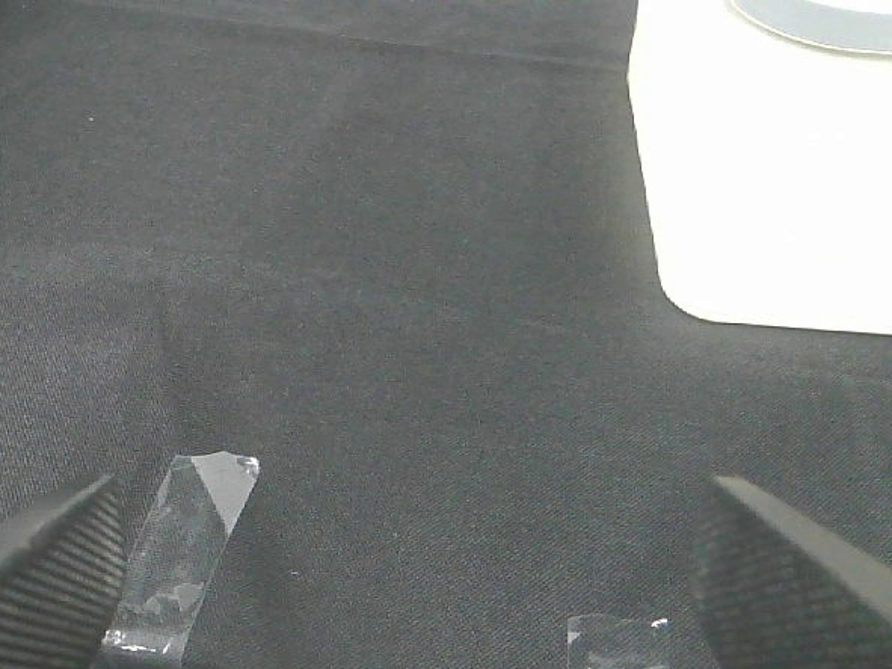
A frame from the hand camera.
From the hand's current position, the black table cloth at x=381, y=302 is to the left.
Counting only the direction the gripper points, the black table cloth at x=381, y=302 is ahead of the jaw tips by 0.346 metres.
